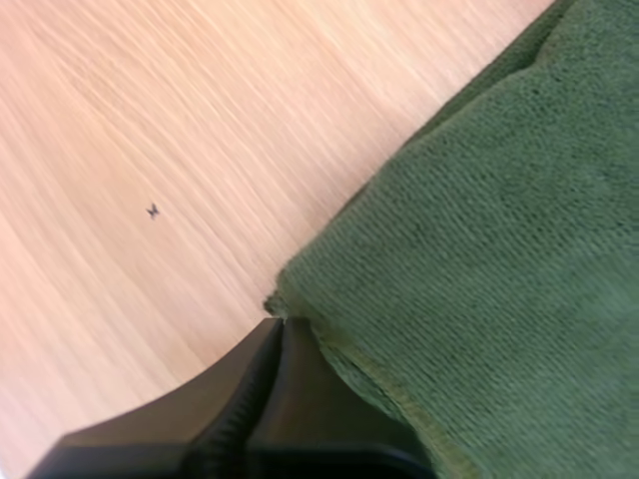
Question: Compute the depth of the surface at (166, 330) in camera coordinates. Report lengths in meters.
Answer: 0.142

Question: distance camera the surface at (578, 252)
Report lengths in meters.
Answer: 0.116

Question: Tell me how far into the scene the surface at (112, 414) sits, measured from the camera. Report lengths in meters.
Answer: 0.140

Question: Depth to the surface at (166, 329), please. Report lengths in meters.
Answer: 0.142

